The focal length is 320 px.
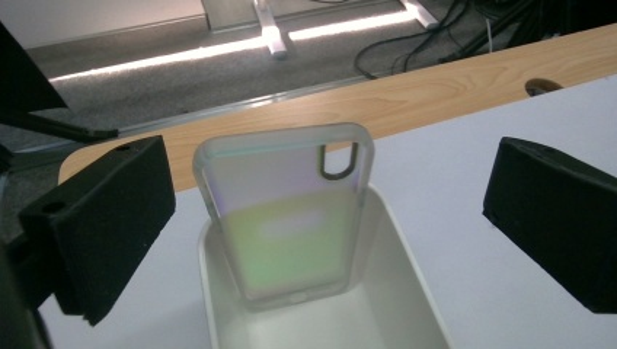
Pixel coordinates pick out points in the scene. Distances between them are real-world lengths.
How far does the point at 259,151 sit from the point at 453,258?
19.6cm

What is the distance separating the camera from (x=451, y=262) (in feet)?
0.806

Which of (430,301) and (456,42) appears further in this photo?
(456,42)

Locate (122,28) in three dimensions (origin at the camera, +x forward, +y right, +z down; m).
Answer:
(1.426, -0.845, -0.667)

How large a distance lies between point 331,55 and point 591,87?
3.888 feet

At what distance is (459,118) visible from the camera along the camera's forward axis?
32.9 cm

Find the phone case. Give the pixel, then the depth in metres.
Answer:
(287, 218), 0.165 metres

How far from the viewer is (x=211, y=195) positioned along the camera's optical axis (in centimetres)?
13.8

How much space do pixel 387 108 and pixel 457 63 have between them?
13.3 cm

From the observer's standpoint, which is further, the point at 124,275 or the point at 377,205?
the point at 377,205

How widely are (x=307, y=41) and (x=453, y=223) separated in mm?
1406

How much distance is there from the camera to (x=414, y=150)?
30.5cm

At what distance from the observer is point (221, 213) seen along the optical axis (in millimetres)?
149

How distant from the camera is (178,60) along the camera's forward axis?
1.407m

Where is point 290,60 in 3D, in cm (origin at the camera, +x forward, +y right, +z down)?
(141.6, -8.2, -51.4)

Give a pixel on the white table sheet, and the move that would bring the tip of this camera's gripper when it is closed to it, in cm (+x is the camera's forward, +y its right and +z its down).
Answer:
[450,146], offset (20.0, 13.4, -2.3)

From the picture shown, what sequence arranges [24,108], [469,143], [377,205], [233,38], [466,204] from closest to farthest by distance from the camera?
[377,205], [466,204], [469,143], [24,108], [233,38]

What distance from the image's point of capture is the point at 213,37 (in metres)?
1.507

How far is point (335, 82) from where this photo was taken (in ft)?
4.383
